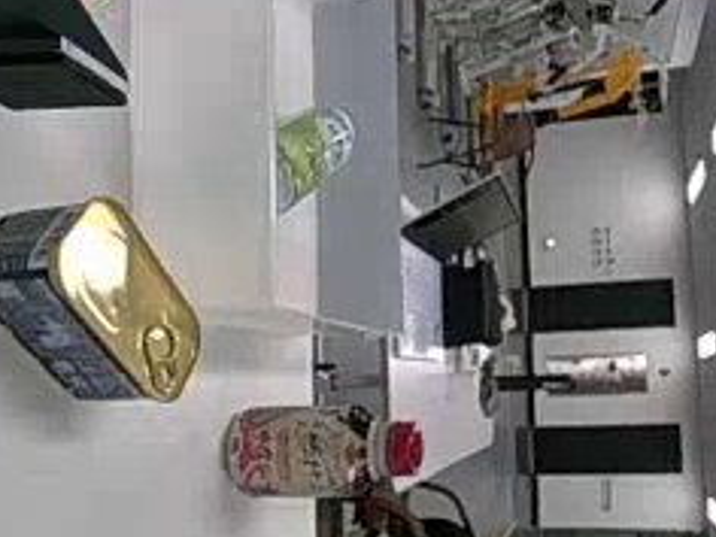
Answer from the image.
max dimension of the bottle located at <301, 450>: 140 mm
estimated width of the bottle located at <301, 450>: 60 mm
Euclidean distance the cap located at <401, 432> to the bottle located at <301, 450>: 69 mm
